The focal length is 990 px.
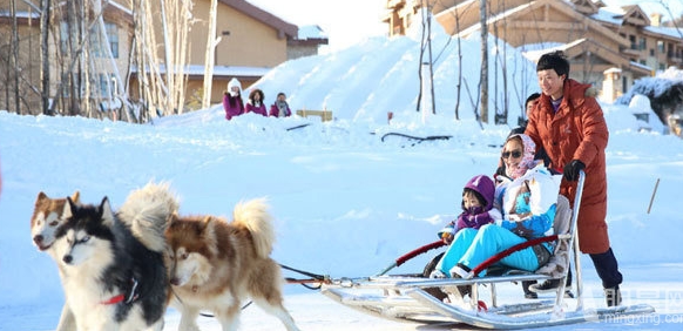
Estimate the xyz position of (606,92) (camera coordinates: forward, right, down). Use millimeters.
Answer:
(43242, 11540, -3198)

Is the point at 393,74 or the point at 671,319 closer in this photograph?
the point at 671,319

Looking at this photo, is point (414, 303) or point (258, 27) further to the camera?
point (258, 27)

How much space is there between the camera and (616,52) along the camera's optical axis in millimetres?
47394

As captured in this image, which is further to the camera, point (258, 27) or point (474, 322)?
point (258, 27)

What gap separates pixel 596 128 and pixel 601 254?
81cm

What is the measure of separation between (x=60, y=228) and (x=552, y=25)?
140ft

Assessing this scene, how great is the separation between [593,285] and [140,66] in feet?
66.3

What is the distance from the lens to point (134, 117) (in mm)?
26505

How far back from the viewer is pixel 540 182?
5574 mm

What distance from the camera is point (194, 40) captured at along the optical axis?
138 feet

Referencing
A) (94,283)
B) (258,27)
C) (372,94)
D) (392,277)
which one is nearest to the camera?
(94,283)

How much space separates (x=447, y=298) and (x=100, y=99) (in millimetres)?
22400

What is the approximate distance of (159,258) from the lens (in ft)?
14.4

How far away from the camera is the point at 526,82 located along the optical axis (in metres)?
36.3

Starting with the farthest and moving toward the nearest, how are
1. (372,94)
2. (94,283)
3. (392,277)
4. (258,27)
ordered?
(258,27), (372,94), (392,277), (94,283)

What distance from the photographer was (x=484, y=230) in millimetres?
5501

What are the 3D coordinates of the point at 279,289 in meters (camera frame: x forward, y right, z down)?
(4.99, -0.31, 0.62)

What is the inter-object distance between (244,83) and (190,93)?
2291 mm

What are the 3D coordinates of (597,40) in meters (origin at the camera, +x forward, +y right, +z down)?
(47.55, 12.30, -5.99)

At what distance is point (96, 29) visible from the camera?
81.6 feet

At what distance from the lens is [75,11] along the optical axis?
78.7 ft

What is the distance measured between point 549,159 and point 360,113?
88.5 ft
